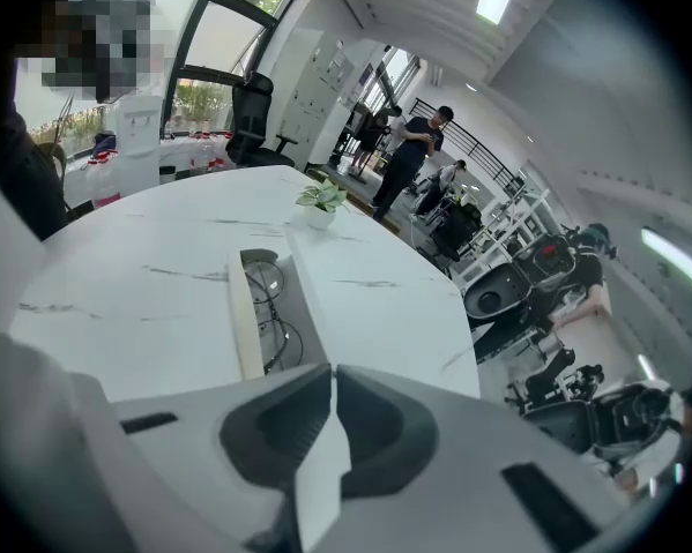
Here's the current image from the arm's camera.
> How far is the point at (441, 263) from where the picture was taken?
Roughly 111.4 inches from the viewpoint.
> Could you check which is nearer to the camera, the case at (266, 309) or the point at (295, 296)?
The case at (266, 309) is in front.
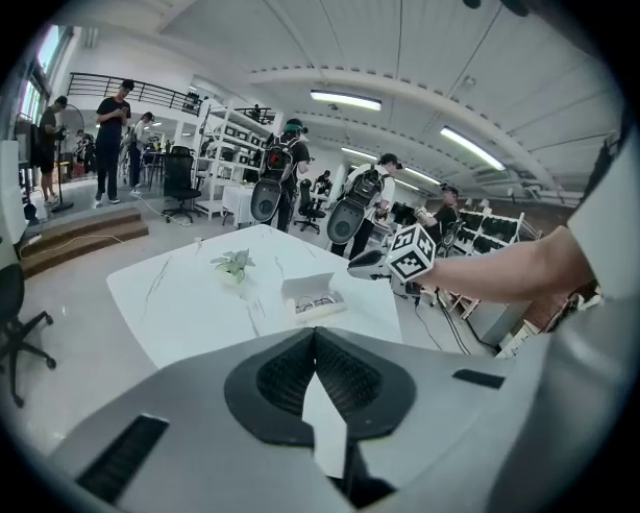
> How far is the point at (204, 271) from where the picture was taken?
Roughly 14.2 inches from the viewpoint.
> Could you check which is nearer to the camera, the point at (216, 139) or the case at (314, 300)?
The case at (314, 300) is in front.
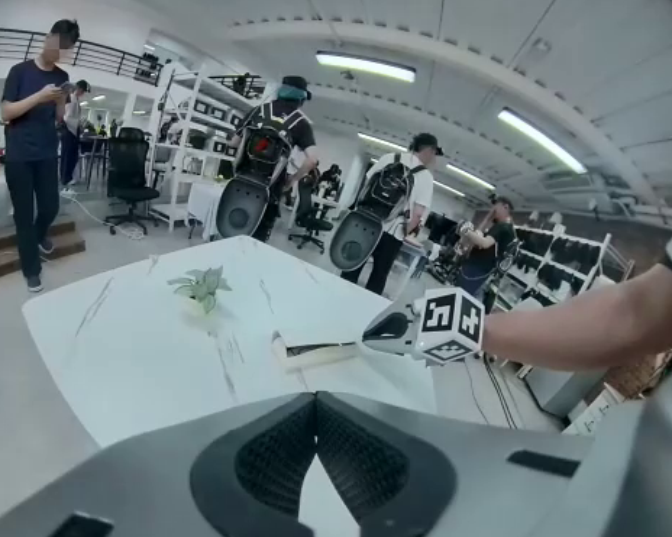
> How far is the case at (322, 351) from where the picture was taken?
Roughly 14.7 inches from the viewpoint.
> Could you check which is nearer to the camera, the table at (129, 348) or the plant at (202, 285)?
The table is in front.
